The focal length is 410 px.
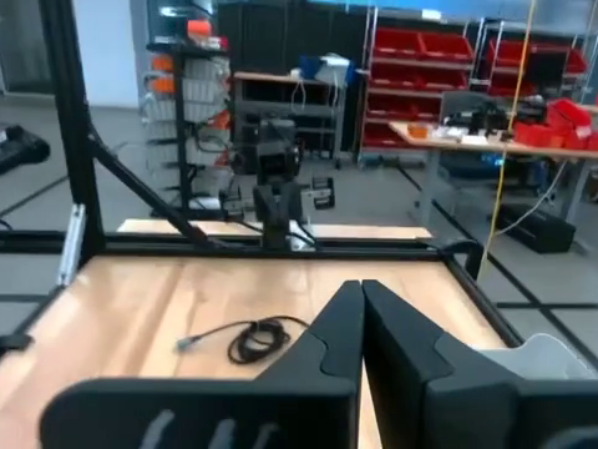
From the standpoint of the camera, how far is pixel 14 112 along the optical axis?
4.925m

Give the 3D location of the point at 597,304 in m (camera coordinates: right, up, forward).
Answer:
(1.662, -0.448, 2.126)

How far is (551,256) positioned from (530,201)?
0.868 meters

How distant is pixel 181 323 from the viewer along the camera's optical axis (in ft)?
2.015

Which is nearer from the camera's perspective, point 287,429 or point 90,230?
point 287,429

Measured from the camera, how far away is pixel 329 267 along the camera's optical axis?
79.2cm

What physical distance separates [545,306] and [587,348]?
1.105 feet

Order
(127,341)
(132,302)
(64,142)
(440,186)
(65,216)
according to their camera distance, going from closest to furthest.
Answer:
(127,341), (132,302), (64,142), (65,216), (440,186)

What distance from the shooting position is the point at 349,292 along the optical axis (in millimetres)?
94

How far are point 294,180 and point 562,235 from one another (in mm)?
2742

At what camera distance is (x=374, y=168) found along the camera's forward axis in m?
4.256

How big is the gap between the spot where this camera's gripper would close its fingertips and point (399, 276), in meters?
0.687

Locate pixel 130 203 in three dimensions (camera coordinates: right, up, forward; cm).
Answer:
(-128.0, 15.6, 311.1)

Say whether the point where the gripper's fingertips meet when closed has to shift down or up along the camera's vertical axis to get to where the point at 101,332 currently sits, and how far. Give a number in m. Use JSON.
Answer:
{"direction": "down", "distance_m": 0.137}

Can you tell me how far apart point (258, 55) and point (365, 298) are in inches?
168.81

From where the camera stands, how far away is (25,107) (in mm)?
5121

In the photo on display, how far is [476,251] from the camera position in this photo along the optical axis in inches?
32.08

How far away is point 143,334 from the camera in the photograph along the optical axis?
0.588 metres

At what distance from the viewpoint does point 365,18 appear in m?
3.932

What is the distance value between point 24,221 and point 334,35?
3127mm

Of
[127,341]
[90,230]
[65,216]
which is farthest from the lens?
[65,216]

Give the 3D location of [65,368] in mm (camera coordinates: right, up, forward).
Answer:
(-298, -184, 523)

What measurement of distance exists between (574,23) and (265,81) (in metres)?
3.635

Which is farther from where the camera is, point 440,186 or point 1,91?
point 1,91

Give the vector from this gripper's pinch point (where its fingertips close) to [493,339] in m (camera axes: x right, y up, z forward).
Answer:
(0.286, -0.159, 0.494)

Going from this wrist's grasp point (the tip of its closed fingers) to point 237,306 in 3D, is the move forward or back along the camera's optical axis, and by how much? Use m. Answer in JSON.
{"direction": "forward", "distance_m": 0.551}

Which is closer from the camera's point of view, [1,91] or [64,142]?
[64,142]
